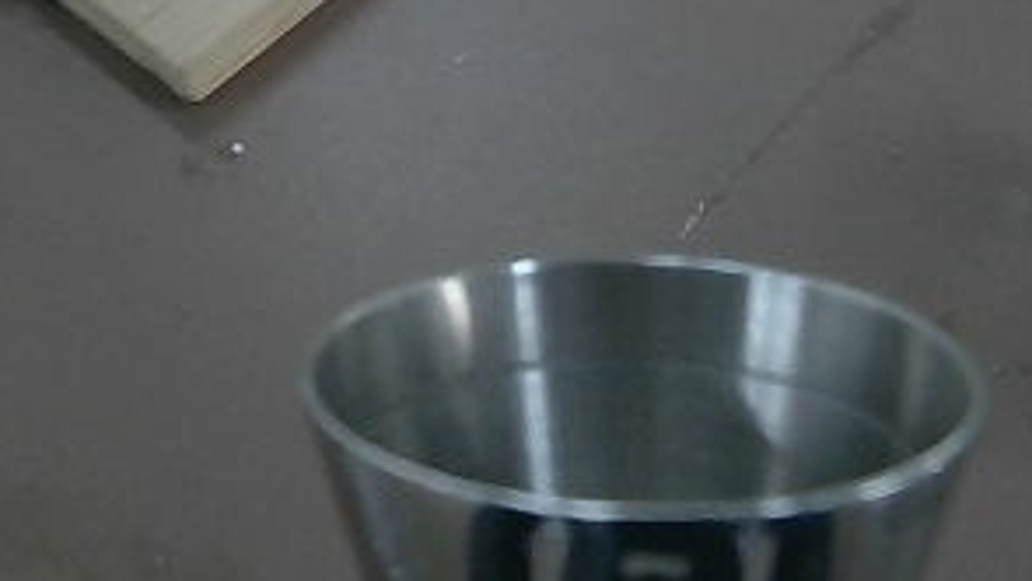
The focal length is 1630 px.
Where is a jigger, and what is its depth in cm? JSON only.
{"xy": [704, 474], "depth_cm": 18.3}
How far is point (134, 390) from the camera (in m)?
0.38
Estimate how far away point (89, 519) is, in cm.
36.2
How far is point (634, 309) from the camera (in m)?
0.19
